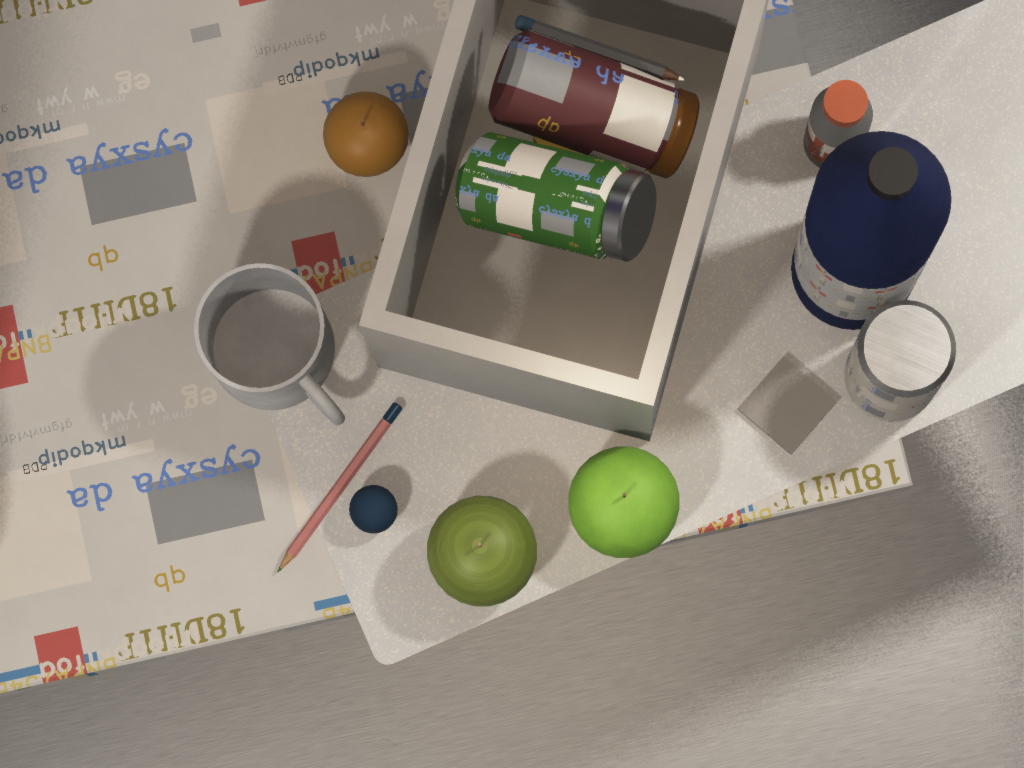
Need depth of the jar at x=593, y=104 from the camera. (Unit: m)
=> ~2.05 m
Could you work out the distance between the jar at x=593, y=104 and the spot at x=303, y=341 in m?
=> ~0.29 m
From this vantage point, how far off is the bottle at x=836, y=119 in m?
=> ~2.08 m
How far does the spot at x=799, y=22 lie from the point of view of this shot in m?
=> ~2.92 m
